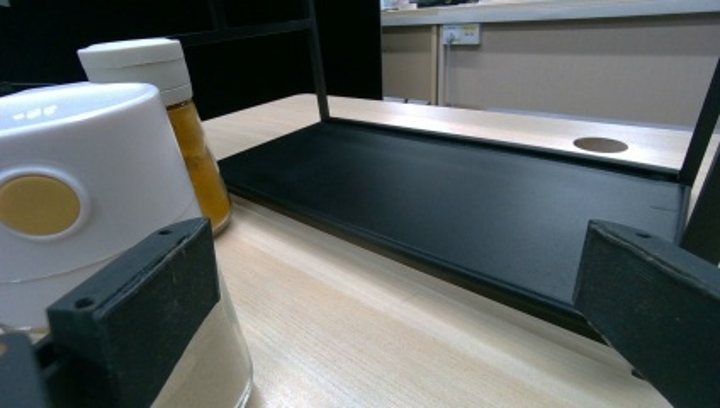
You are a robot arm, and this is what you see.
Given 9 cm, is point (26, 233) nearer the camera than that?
Yes.

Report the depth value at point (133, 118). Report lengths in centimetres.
The camera is 6.9 cm from point (133, 118).

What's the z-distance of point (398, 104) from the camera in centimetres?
It's roughly 62.7 cm from the lens.

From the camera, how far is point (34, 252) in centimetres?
Its depth is about 6.3 cm.

